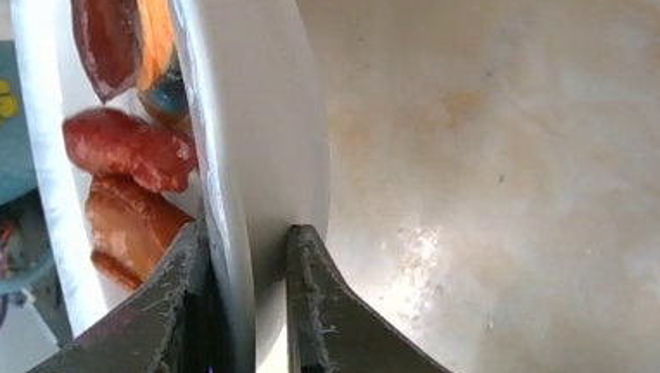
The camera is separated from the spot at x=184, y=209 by 21 cm.
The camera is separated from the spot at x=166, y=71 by 19 cm.
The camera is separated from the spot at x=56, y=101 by 25 cm.
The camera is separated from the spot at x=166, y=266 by 12 cm.
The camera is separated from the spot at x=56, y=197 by 26 cm.
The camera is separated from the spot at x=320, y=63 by 25 cm.
